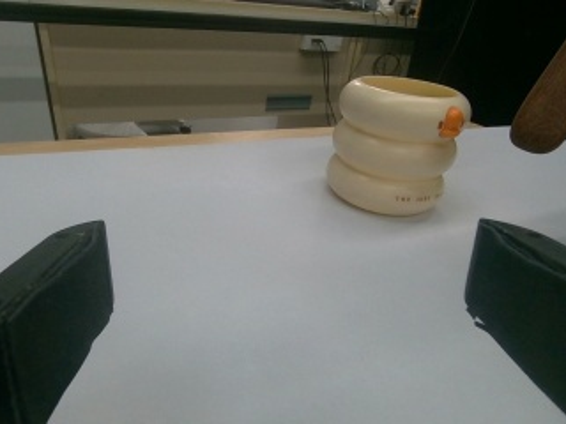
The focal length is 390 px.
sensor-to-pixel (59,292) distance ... 7cm
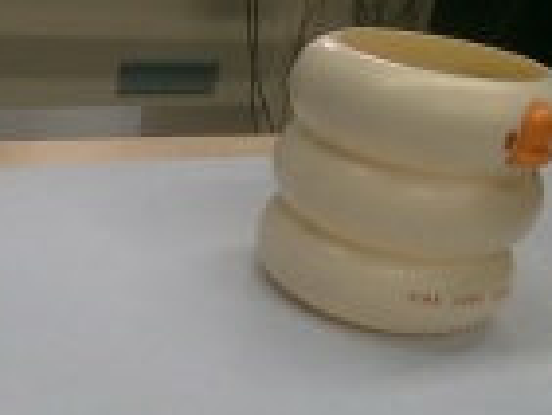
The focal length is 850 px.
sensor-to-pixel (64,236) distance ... 37cm
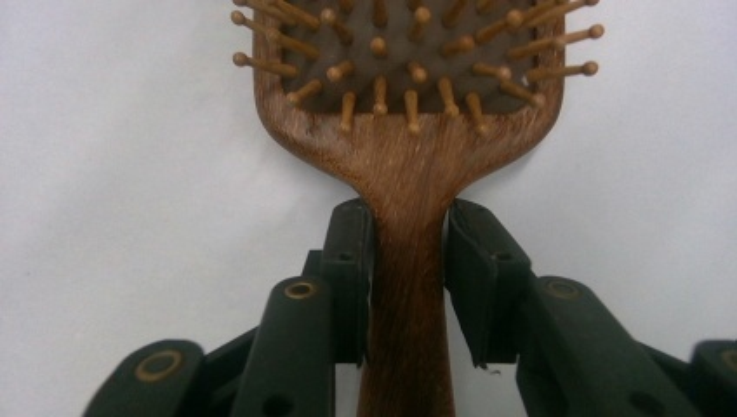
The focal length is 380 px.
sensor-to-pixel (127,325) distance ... 11cm
